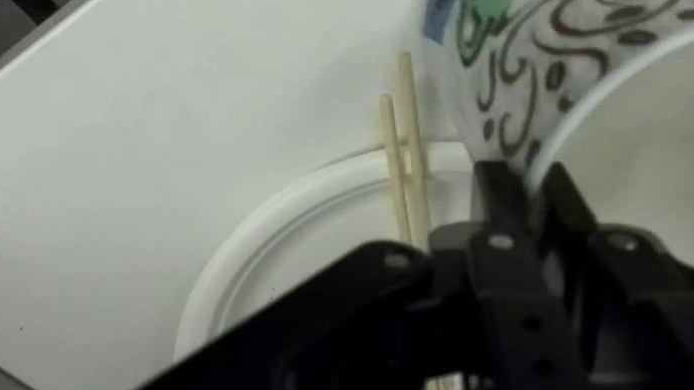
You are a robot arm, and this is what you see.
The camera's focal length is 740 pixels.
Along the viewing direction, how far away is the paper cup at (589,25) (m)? 0.164 meters
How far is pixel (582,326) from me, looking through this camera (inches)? 5.2 inches
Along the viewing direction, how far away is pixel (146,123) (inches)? 11.9 inches
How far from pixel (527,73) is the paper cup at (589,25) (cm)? 1.8 centimeters
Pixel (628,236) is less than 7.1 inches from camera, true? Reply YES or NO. YES
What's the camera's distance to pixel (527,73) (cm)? 17.2 centimeters
